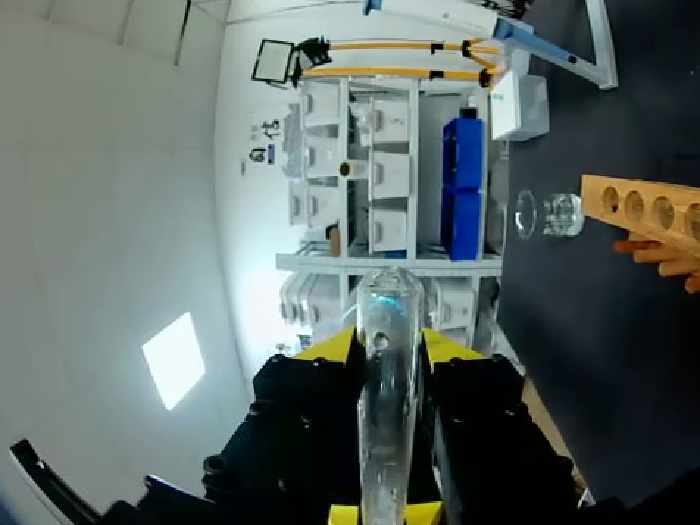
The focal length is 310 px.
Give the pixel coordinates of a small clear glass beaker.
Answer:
(546, 213)

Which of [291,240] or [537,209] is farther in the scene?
[291,240]

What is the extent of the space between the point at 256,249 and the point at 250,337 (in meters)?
0.944

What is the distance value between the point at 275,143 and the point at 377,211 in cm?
111.1

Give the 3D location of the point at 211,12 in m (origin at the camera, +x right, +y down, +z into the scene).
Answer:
(-1.298, -2.032, 1.809)

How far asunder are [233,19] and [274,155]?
1.425 metres

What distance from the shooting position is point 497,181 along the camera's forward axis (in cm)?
186.1

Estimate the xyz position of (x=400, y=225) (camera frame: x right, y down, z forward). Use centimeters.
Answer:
(30.7, -22.3, 186.1)

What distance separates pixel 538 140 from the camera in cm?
43.5

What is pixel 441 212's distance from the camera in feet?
7.342

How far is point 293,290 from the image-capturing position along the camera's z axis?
2.120m

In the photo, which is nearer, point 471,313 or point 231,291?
point 471,313

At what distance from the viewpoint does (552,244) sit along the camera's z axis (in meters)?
0.415

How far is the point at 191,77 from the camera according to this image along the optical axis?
189.8 cm

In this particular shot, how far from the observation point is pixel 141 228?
173.3 centimetres

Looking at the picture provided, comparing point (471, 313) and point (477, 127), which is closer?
point (477, 127)

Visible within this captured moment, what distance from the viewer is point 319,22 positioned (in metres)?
1.954

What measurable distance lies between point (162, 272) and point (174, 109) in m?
1.183
